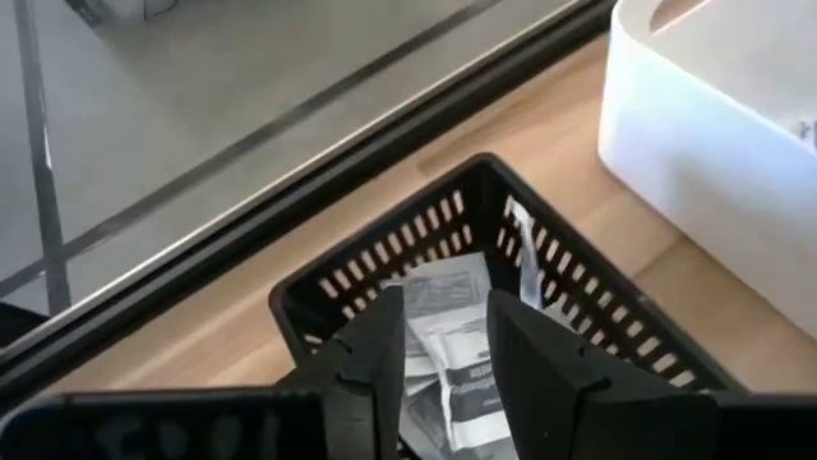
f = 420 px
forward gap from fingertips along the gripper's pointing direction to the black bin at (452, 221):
3.4 in
